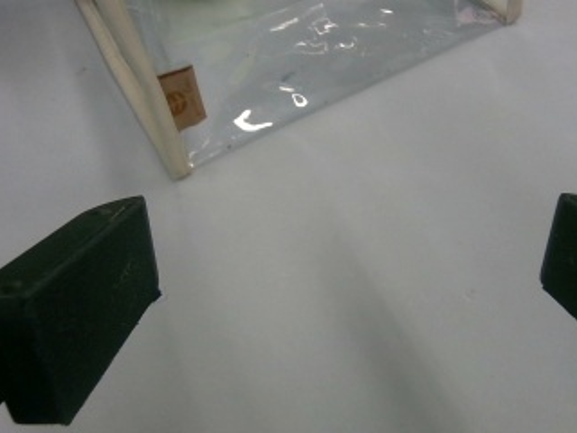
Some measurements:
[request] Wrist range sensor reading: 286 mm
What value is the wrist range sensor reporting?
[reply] 286 mm
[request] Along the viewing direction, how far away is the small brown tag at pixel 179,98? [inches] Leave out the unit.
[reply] 7.4
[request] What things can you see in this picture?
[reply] A clear plastic bag with cream edging, a small brown tag, a white surface and two dark gripper fingers.
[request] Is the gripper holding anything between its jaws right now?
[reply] No, there is nothing held between the jaws.
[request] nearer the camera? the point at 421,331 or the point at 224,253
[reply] point at 421,331
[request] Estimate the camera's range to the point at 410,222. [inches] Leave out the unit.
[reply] 7.6
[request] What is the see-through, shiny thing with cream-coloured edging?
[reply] It looks like a clear plastic bag or pouch.
